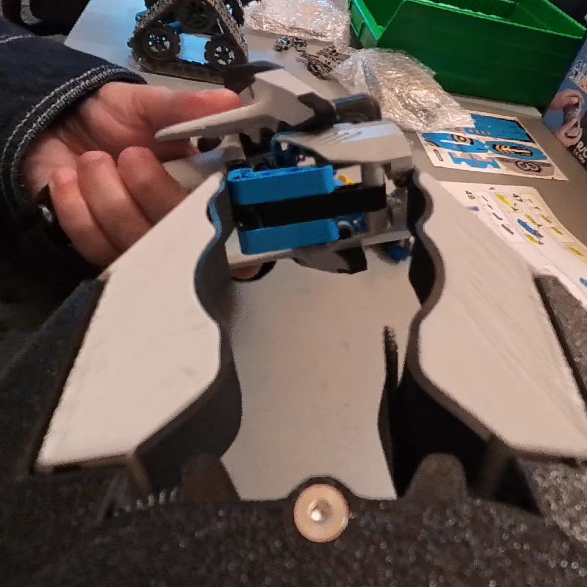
Query: Where along the depth axis is the point at x=473, y=102, counting from the camera?
Result: About 550 millimeters from the camera.
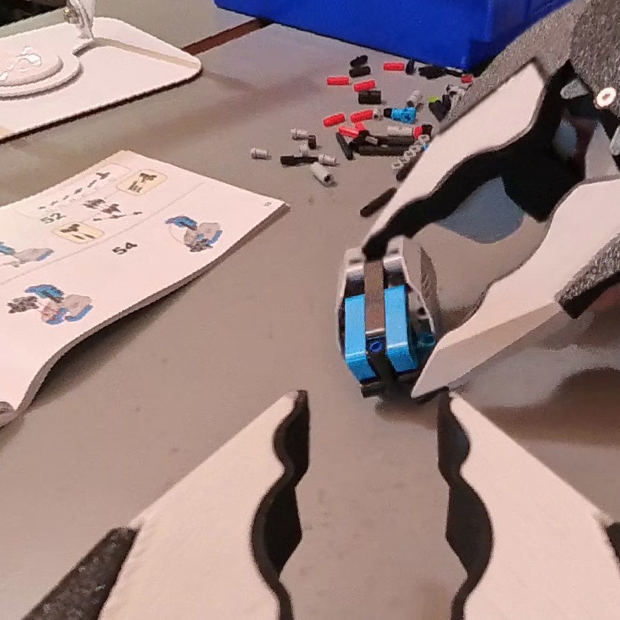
Query: Where along the depth axis is the point at x=604, y=90, counting from the camera?
Result: About 207 millimeters from the camera.
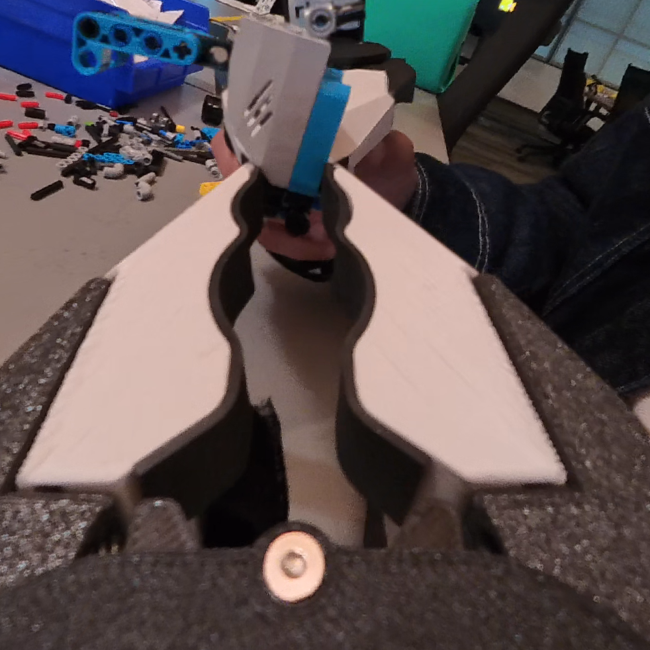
Query: Where along the depth axis is the point at x=551, y=474, counting from the camera?
Result: About 70 millimeters from the camera.
